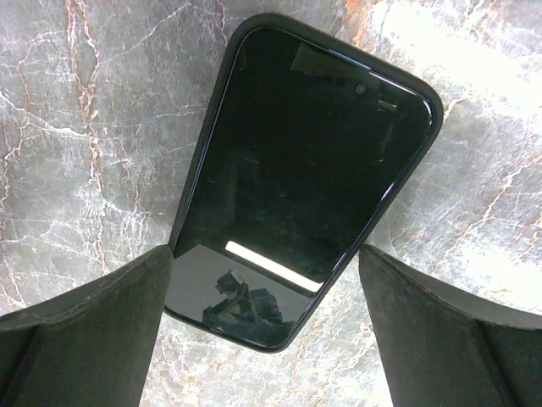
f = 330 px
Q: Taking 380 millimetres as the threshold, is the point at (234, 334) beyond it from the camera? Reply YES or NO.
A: NO.
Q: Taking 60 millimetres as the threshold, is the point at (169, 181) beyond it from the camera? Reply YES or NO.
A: YES.
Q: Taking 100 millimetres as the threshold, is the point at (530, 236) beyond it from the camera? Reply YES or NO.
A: YES.
